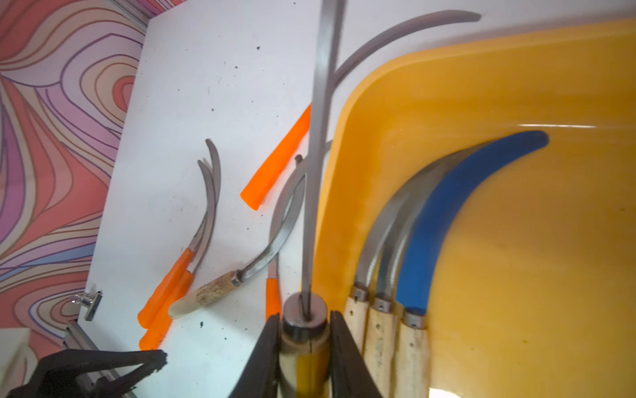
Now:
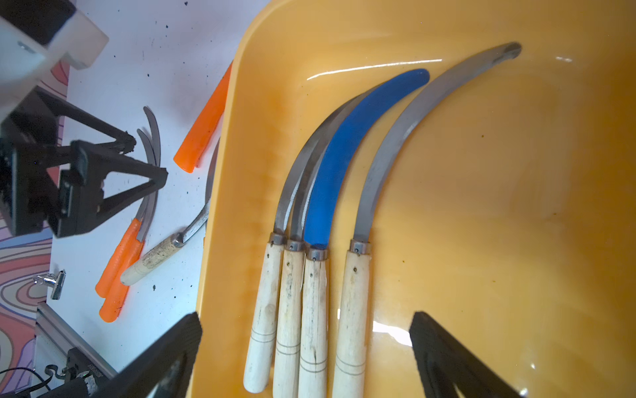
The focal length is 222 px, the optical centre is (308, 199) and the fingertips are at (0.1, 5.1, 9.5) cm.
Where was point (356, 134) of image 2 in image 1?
[463, 191]
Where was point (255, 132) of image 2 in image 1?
[349, 183]
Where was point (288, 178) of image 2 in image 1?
[373, 229]
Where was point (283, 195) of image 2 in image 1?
[366, 246]
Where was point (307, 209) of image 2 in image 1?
[398, 266]
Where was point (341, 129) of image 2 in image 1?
[442, 184]
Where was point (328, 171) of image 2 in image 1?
[428, 229]
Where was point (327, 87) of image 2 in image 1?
[416, 141]
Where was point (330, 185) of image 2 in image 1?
[431, 245]
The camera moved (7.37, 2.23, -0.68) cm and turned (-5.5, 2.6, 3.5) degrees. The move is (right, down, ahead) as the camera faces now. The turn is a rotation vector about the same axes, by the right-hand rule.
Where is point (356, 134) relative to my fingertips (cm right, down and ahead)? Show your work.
Same point in image 1: (463, 191)
Lens distortion: small
Without the rotation = (463, 191) rotated by (5.5, -2.6, -3.5) degrees = (449, 161)
Disparity in x = 449 - 356 = 93 px
Pixels from centre = 449 - 308 = 141 px
Depth = (focal length × move right - pixels from centre × move ahead) / disparity = (222 × 7.37 - 141 × (-0.68)) / 93 = (1636.14 - (-95.88)) / 93 = 1732.02 / 93 = 18.6 cm
Right of the camera ≈ 4.1 cm
Down from the camera ≈ -5.1 cm
From the fingertips = (right, down, depth) - fingertips = (4.1, -5.1, 18.6) - (0.1, 5.1, 9.5) = (4.0, -10.2, 9.1) cm
Between the fingers? no
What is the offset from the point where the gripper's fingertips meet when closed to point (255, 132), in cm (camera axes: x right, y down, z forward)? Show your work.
Same point in image 1: (349, 183)
Lens distortion: small
Without the rotation = (349, 183) rotated by (5.5, -2.6, -3.5) degrees = (337, 159)
Disparity in x = 337 - 255 = 82 px
Pixels from centre = 337 - 308 = 29 px
Depth = (focal length × move right - pixels from centre × move ahead) / disparity = (222 × 7.37 - 29 × (-0.68)) / 82 = (1636.14 - (-19.72)) / 82 = 1655.86 / 82 = 20.2 cm
Right of the camera ≈ -4.8 cm
Down from the camera ≈ -5.6 cm
From the fingertips = (right, down, depth) - fingertips = (-4.8, -5.6, 20.2) - (0.1, 5.1, 9.5) = (-4.9, -10.7, 10.7) cm
Between the fingers? no
